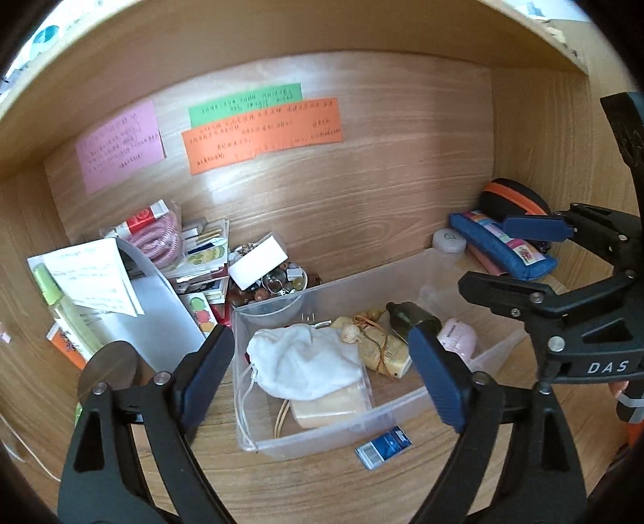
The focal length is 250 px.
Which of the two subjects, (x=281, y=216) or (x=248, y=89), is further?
(x=281, y=216)

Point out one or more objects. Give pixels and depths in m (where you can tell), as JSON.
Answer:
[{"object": "white cloth pouch", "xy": [310, 363], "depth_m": 0.180}, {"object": "dark green bottle", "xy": [411, 319], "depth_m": 0.238}, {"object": "pink round fan", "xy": [459, 337], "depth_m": 0.195}, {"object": "clear plastic bin", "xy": [407, 407]}, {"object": "blue pencil case", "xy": [503, 250], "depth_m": 0.298}, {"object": "small blue packet", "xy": [382, 446], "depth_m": 0.173}]

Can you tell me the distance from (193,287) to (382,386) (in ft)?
0.76

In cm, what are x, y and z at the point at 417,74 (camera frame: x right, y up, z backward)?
(14.5, 28.1, -27.4)

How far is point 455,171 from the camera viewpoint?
375mm

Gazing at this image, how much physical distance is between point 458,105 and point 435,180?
0.15 m

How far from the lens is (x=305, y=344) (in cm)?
19.8

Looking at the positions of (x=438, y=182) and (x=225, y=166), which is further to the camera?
(x=438, y=182)

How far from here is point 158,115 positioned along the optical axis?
22.2 centimetres

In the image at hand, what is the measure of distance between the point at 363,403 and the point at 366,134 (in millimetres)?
325

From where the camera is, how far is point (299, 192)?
33.4cm

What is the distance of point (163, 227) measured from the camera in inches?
9.11

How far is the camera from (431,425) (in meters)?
0.18

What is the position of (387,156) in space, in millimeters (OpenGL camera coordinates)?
(97, 156, -337)

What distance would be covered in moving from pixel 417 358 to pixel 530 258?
1.076 ft

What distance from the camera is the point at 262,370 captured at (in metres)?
0.18

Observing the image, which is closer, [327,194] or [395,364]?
[395,364]

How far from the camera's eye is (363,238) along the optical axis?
15.57 inches
